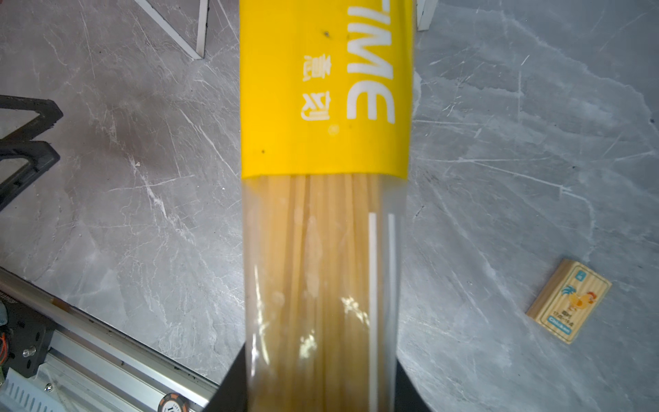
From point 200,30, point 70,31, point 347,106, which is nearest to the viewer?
point 347,106

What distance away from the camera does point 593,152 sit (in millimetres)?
216

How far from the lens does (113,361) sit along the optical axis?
29.7 cm

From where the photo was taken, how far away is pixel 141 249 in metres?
0.303

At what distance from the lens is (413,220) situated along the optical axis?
241 mm

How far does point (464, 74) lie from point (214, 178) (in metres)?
0.307

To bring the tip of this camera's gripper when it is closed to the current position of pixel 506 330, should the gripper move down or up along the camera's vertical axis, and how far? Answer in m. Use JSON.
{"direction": "down", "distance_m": 0.064}

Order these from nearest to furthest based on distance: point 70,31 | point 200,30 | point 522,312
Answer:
1. point 522,312
2. point 200,30
3. point 70,31

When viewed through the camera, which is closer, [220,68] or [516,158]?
[516,158]

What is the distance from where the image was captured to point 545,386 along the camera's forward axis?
20.5cm

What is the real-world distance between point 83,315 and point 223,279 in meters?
0.218

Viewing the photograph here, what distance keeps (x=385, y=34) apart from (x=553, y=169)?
9.77 inches

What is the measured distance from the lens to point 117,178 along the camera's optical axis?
32.2cm

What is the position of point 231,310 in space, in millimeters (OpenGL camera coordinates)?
(-105, -122, -270)

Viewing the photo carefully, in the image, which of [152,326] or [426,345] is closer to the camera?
[426,345]

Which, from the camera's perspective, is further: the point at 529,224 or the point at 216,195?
the point at 216,195

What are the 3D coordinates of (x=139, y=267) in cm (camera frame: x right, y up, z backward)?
(-23.7, -8.3, -30.1)

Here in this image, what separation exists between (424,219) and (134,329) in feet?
1.228

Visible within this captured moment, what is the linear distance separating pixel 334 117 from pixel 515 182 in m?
0.244

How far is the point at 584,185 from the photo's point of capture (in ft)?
0.705

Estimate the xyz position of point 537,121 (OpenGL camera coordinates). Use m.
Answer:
(0.213, 0.072, -0.228)

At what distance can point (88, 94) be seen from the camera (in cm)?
35.0

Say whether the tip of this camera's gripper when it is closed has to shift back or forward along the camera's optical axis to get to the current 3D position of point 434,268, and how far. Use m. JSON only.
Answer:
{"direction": "forward", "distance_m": 0.138}

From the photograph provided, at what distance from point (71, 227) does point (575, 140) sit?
617mm

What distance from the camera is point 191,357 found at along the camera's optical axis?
0.274 meters

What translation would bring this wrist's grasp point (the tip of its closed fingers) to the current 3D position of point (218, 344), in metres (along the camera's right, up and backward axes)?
(-0.119, -0.108, -0.175)

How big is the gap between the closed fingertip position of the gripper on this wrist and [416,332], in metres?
0.181
